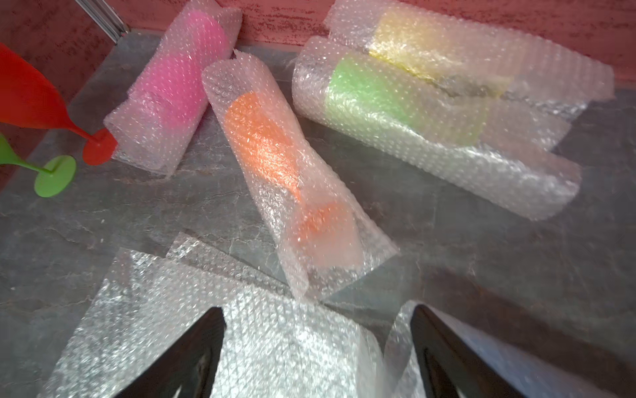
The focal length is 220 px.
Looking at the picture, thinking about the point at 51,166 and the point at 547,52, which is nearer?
the point at 547,52

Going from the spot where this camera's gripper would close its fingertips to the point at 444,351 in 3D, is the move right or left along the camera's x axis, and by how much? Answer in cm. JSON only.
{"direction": "right", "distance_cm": 4.2}

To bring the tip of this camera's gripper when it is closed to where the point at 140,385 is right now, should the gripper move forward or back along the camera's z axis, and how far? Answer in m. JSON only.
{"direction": "back", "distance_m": 0.036}

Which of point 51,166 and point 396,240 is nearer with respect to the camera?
point 396,240

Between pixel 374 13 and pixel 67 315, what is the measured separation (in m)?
0.55

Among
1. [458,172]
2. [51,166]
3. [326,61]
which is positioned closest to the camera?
[458,172]

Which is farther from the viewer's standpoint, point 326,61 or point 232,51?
point 232,51

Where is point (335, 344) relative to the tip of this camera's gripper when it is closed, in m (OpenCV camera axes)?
(0.022, 0.097, 0.143)

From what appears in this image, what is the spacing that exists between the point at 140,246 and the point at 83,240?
99 mm

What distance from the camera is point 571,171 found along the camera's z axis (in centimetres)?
19.6

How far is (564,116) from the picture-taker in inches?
9.22

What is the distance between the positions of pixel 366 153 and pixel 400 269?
151 mm

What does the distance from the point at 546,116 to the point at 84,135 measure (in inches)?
25.04

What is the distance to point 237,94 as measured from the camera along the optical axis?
272 millimetres

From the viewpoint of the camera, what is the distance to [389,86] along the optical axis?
0.24 metres

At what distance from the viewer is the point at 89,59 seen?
52.5cm

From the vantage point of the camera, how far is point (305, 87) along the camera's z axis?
281 mm

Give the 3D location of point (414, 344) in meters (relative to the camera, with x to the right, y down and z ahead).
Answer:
(0.043, 0.059, 0.095)

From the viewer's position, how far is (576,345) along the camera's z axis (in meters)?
0.21

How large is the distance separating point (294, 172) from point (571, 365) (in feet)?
1.03

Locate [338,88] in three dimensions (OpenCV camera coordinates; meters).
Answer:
(0.028, -0.117, 0.262)

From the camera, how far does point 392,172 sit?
0.30 m

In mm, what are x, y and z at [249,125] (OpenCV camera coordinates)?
(-74, -75, 257)

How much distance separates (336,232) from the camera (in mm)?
212

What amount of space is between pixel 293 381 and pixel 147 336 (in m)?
0.18

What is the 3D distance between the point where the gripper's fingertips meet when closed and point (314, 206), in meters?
0.13

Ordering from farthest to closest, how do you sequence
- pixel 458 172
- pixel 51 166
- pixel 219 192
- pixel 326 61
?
pixel 51 166
pixel 219 192
pixel 326 61
pixel 458 172
